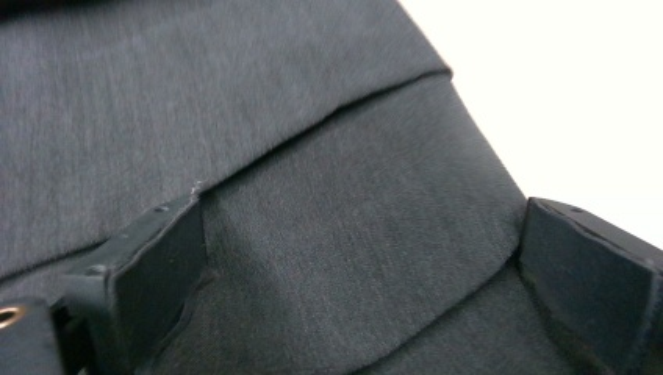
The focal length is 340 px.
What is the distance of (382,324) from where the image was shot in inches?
3.64

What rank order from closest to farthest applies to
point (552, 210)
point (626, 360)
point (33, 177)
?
point (626, 360)
point (552, 210)
point (33, 177)

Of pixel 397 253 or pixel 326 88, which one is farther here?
pixel 326 88

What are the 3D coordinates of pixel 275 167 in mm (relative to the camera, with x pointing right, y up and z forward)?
(-19, 7, 117)

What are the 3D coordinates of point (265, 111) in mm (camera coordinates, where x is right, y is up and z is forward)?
(-25, 28, 128)

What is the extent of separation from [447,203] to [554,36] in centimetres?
12.1

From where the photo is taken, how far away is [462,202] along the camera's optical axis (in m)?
0.107

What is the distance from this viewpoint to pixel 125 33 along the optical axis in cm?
16.4

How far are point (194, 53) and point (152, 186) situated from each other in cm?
7.2

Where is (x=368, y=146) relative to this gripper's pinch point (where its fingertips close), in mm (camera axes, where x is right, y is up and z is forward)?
(5, 21, 10)

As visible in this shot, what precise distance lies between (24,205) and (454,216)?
5.60 inches

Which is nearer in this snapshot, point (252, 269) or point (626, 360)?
point (626, 360)

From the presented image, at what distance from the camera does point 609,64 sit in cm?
15.3

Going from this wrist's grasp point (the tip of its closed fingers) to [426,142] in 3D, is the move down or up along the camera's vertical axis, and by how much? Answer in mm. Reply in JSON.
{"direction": "up", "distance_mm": 23}

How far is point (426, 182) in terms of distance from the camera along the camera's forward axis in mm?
113

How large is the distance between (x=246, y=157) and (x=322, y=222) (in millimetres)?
35

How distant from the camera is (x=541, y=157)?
138 millimetres

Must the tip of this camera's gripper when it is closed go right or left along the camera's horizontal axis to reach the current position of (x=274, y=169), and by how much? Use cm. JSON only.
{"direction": "left", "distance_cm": 2.8}

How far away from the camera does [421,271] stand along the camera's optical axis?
9.7 cm

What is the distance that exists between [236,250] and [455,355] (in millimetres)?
67

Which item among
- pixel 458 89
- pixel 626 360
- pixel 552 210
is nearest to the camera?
pixel 626 360

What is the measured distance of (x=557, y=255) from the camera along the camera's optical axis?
0.079 meters

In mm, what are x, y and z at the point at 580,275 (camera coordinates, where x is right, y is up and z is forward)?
(53, -19, 72)

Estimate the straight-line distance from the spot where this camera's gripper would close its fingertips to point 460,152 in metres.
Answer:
0.042

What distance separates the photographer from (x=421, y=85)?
0.450ft

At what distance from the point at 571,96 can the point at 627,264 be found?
0.381ft

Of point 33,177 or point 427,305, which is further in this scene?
point 33,177
